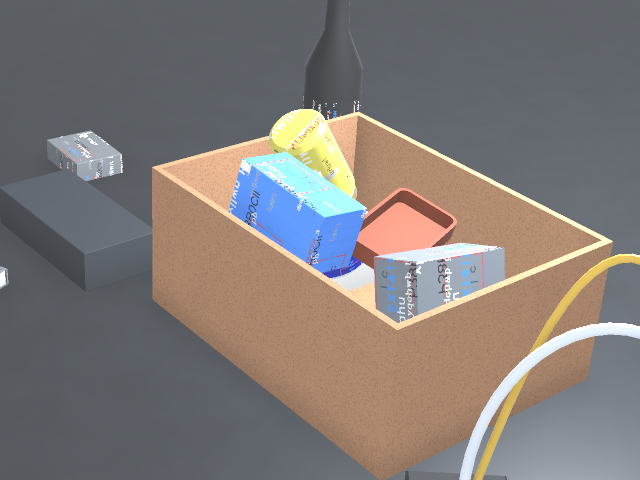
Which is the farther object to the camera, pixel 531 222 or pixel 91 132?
pixel 91 132

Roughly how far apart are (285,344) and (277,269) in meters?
0.080

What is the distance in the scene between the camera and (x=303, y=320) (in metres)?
1.231

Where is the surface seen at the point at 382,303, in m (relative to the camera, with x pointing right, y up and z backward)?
(0.063, -0.064, -1.277)

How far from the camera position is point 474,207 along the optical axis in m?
1.428

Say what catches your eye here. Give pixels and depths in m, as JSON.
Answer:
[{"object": "box", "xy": [85, 155], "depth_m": 1.730}]

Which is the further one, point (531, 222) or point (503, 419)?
point (531, 222)

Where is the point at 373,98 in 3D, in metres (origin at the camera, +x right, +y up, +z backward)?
(0.087, 0.230, -2.054)

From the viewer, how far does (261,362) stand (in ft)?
4.307

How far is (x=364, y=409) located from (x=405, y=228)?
0.269 m

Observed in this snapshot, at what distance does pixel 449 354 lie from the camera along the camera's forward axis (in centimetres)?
118.5

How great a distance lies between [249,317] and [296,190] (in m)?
0.141

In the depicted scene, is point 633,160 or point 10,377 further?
point 633,160

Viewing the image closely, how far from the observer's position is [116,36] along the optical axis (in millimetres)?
2243

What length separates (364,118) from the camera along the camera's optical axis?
5.050ft

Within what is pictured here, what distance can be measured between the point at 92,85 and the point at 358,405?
1.014 meters

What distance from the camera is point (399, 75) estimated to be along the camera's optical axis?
215.3cm

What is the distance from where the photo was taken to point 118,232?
4.907 ft
